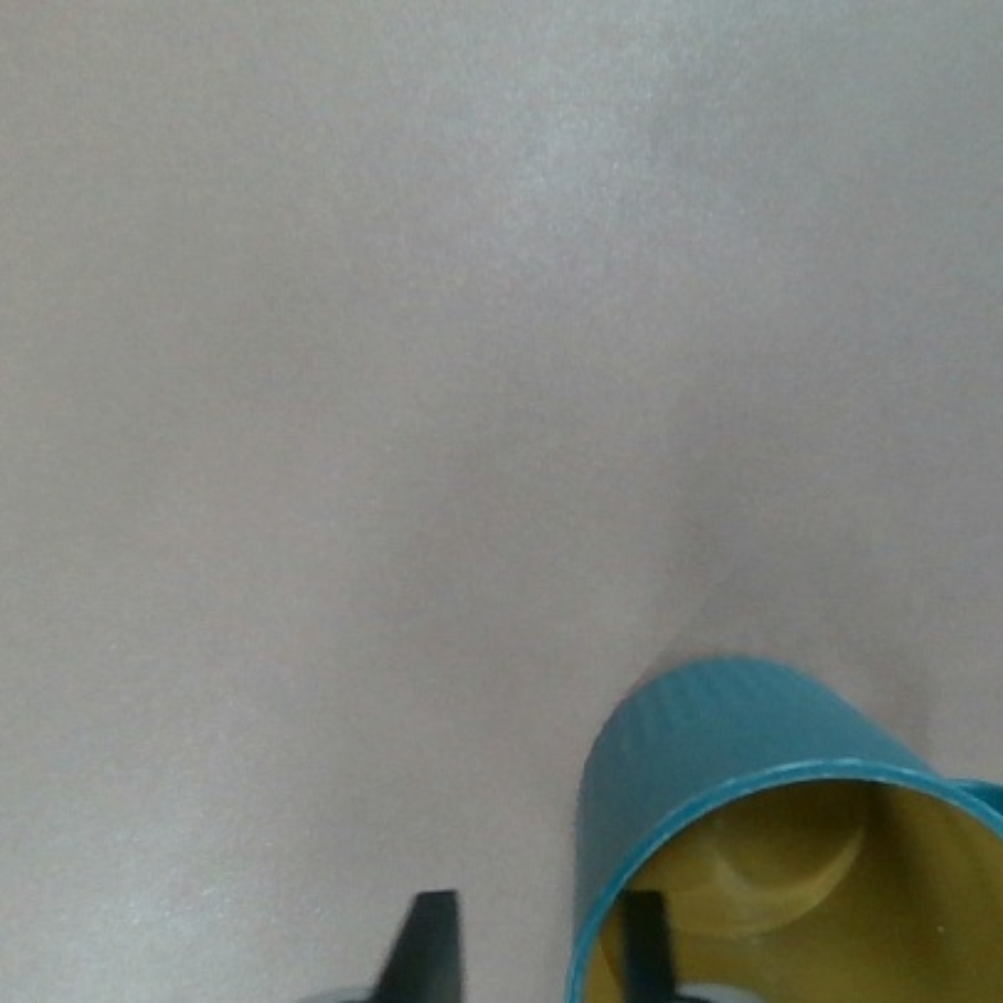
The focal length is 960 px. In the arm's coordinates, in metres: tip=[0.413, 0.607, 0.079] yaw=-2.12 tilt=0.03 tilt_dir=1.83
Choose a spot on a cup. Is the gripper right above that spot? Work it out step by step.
Cup: pixel (829, 947)
Going straight down, the gripper lands at: (560, 790)
Error right in the image ≈ 0.062 m
Error up in the image ≈ -0.027 m
Image right, in the arm's axes = (cos(yaw), sin(yaw)) = (cos(-2.12), sin(-2.12)) = (-0.522, -0.853)
Image up, in the arm's axes = (-sin(yaw), cos(yaw)) = (0.853, -0.522)
Move = error right × image right + error up × image up = 0.062 × (-0.522, -0.853) + (-0.027) × (0.853, -0.522) = (-0.055, -0.039) m
New position = tip + move = (0.413, 0.607) + (-0.055, -0.039) = (0.358, 0.568) m
Length of the move = √((-0.055)² + (-0.039)²) = 0.067 m
Lined up (within 0.02 m)? 0.067 ≥ 0.02, so no
